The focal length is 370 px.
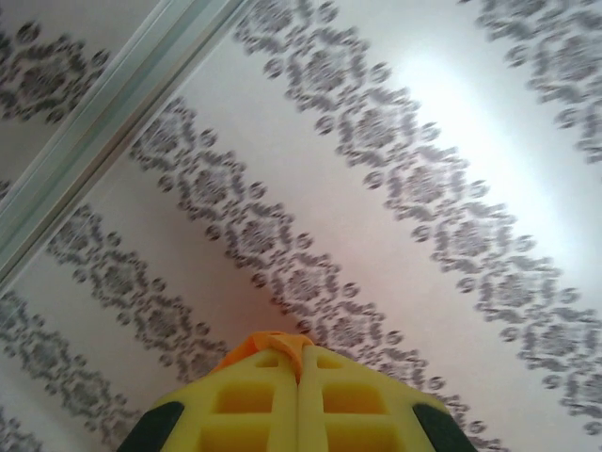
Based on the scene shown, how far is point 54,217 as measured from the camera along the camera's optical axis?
34.3 centimetres

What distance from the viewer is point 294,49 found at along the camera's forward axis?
28.5 centimetres

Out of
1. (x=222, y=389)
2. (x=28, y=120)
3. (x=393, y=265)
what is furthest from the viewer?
(x=393, y=265)

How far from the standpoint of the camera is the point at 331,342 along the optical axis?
0.34m

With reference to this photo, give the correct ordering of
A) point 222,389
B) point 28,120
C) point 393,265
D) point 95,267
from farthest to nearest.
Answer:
point 95,267 > point 393,265 > point 28,120 > point 222,389

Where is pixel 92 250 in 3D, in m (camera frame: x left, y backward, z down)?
(0.194, -0.353, 0.020)

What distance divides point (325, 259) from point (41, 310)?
298 millimetres

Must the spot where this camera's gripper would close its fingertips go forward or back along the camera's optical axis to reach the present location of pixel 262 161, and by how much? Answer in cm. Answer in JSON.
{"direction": "forward", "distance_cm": 21.6}

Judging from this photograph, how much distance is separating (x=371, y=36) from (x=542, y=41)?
122mm

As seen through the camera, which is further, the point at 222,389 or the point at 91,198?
the point at 91,198

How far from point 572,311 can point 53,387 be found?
1.694 ft

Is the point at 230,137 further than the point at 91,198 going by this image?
No

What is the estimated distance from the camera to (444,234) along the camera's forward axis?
306mm

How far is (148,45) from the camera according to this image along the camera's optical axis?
0.27 m

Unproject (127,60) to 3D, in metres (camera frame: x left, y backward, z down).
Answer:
(0.124, -0.272, -0.125)

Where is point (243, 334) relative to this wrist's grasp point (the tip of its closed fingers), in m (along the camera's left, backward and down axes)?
(0.050, -0.260, 0.066)

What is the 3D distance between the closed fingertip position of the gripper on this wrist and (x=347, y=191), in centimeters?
22.8

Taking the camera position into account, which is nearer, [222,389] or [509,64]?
[222,389]

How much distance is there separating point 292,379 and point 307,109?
0.26m

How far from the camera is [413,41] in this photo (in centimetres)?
27.3

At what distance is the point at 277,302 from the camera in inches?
13.41

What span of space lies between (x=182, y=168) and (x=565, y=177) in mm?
309

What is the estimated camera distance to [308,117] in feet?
0.97

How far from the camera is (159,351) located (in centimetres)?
37.1

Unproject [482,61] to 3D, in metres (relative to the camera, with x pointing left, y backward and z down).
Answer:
(-0.139, -0.271, -0.124)

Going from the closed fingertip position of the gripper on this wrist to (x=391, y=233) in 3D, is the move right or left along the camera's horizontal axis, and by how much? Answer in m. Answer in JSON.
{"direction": "right", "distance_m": 0.081}

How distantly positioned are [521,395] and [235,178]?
321 millimetres
